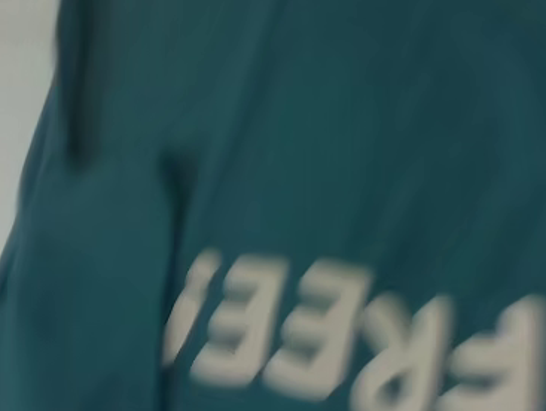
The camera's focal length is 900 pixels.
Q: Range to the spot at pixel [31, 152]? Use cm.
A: roughly 52 cm
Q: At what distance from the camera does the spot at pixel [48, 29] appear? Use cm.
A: roughly 58 cm
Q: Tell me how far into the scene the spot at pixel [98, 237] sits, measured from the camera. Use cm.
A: roughly 46 cm
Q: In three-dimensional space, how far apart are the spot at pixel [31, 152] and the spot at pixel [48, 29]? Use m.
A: roughly 0.10 m
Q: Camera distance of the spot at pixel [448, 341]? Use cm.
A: roughly 33 cm
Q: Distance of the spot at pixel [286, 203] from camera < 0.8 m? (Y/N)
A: Y
